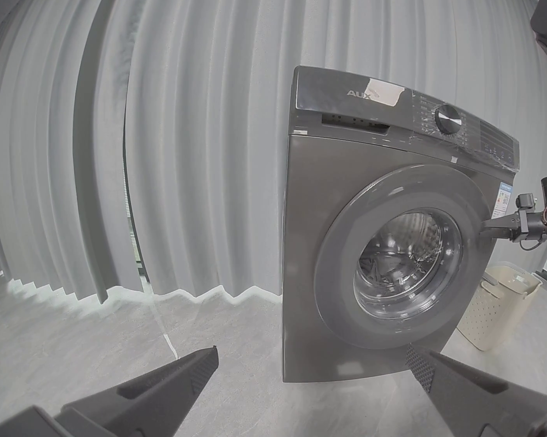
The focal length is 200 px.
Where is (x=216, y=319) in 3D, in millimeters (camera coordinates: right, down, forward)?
(-278, 458, 863)

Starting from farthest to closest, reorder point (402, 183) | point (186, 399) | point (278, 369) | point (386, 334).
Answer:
point (278, 369), point (386, 334), point (402, 183), point (186, 399)

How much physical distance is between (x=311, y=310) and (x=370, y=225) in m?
0.24

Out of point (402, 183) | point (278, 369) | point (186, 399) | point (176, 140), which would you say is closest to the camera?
point (186, 399)

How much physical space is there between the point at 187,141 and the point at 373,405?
120.6 centimetres

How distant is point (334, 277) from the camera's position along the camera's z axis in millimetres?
374

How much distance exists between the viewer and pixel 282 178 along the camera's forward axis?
33.05 inches

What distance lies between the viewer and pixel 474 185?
0.32 metres

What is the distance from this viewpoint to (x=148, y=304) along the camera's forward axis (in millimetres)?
938

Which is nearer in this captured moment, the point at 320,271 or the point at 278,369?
the point at 320,271

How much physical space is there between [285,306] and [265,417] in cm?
38.9

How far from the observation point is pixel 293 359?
0.49m

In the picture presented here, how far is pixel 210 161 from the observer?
848 mm

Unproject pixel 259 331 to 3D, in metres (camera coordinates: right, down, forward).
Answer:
(-0.072, 0.483, 0.793)

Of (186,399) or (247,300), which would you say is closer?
(186,399)

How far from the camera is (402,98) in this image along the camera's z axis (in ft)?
0.97

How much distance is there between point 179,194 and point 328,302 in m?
0.75

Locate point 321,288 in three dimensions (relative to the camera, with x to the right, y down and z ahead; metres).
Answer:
(0.096, 0.141, 0.381)

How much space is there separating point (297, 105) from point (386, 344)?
645mm

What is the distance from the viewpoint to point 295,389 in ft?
1.71

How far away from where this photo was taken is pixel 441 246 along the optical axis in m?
0.43

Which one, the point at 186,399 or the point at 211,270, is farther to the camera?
the point at 211,270

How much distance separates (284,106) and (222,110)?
0.24m
